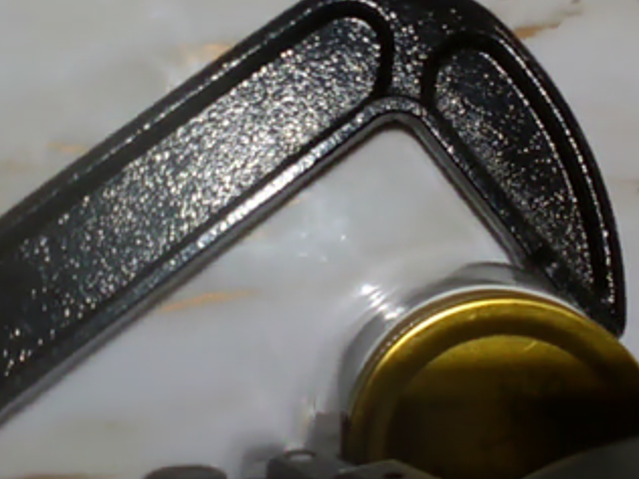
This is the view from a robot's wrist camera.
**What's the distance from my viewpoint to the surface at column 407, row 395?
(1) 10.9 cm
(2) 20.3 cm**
(2)

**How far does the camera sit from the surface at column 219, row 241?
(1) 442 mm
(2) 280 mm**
(2)

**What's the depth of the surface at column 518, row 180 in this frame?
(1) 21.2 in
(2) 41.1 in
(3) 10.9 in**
(3)

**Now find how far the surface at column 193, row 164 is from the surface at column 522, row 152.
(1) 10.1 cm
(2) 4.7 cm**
(1)

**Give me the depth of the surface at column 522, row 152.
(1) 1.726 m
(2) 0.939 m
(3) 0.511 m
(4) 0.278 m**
(4)

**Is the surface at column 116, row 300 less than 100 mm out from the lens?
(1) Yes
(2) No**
(2)

